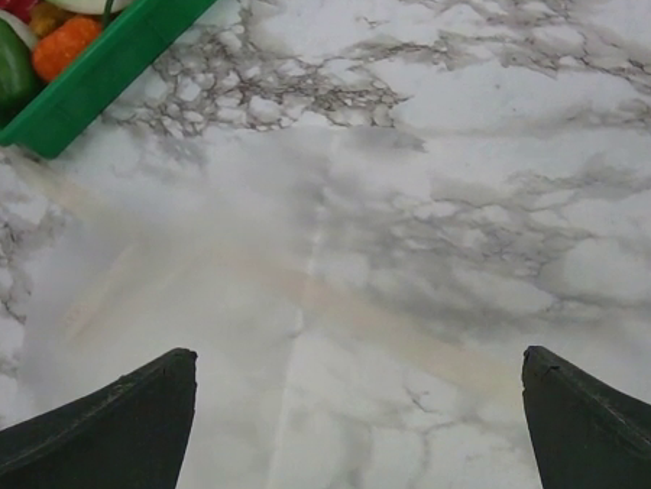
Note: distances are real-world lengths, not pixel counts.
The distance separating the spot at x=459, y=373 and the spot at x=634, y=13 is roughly 0.329 meters.
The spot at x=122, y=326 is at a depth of 0.506 meters.
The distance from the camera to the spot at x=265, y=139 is 0.533 meters.
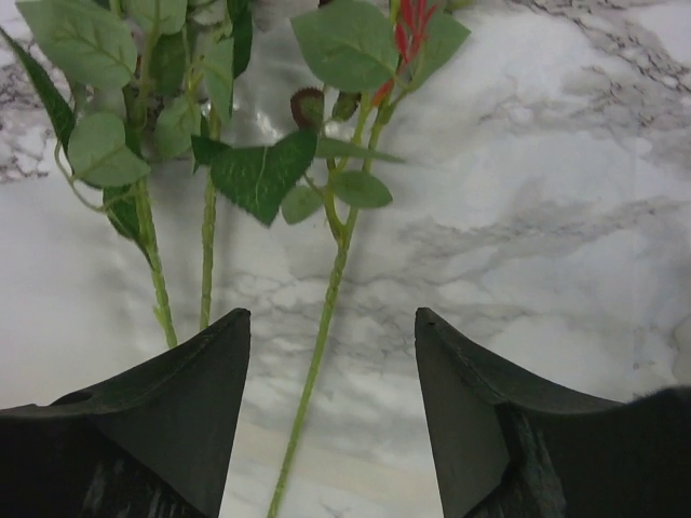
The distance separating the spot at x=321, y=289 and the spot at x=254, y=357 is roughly 0.059 meters.
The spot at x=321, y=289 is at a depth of 0.231 meters.
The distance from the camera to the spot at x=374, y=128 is 0.194 meters.
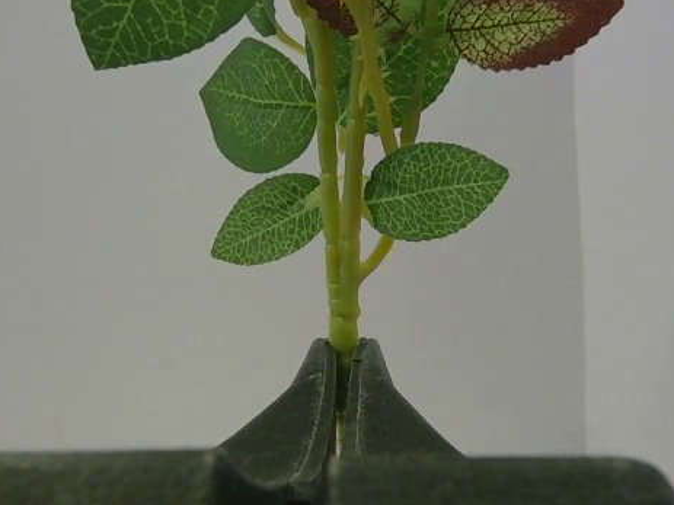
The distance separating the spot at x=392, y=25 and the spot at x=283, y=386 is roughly 0.488 meters.
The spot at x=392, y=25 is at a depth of 0.108 meters.
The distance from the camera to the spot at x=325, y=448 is 0.081 meters.
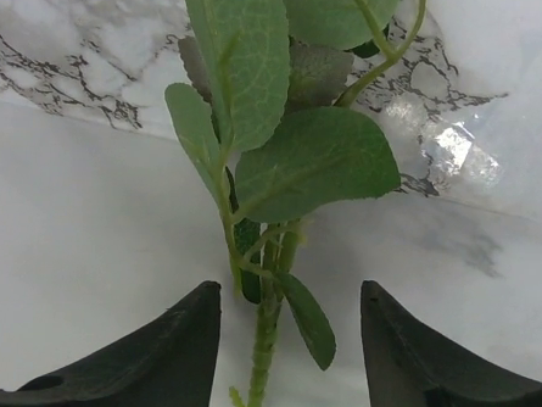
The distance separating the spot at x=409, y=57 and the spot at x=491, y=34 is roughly 0.024 meters.
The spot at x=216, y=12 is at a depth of 0.085 meters.
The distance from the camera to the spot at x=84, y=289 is 0.165 meters.
